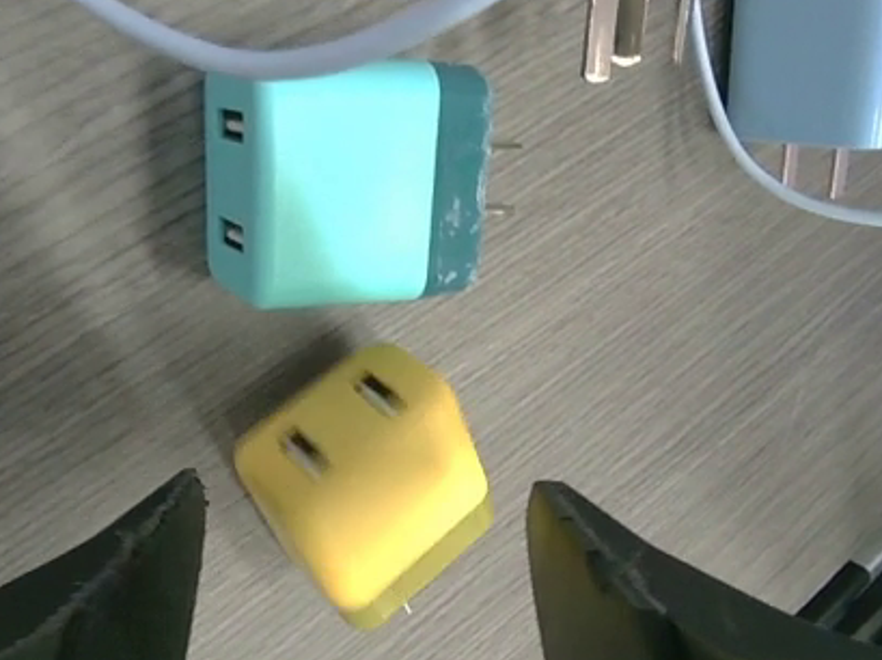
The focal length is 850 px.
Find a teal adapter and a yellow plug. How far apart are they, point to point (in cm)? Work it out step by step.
Teal adapter: at (343, 175), depth ≈ 13.5 cm
Yellow plug: at (363, 477), depth ≈ 15.5 cm
Offset in the image plane ≈ 5.0 cm
Depth offset = 15.5 - 13.5 = 2.0 cm
Distance = sqrt(offset in the image plane^2 + depth offset^2) = sqrt(5.0^2 + 2.0^2) = 5.4 cm
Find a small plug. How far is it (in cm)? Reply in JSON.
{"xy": [833, 42], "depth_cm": 19.3}
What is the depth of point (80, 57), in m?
0.13
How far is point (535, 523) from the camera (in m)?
0.14
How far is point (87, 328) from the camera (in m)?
0.15
